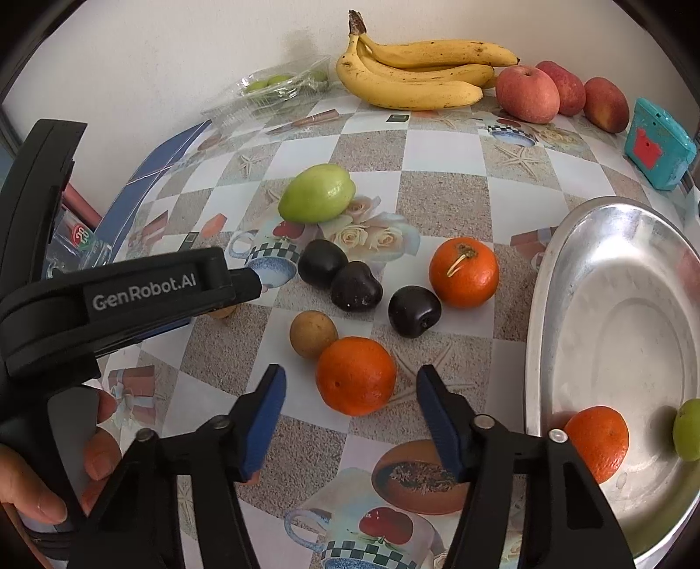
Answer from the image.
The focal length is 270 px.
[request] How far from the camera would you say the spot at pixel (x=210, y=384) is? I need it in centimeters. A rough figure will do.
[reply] 16 centimetres
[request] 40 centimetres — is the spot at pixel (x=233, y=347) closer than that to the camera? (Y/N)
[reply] Y
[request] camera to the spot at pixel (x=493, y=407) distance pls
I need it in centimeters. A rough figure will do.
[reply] 11 centimetres
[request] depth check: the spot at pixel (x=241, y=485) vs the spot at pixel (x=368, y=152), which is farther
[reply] The spot at pixel (x=368, y=152)
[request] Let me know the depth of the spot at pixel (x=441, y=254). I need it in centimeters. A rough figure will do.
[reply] 13 centimetres
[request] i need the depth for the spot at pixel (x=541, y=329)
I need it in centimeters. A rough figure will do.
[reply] 9 centimetres
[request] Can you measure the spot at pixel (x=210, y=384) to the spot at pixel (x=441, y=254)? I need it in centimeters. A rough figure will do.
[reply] 16 centimetres
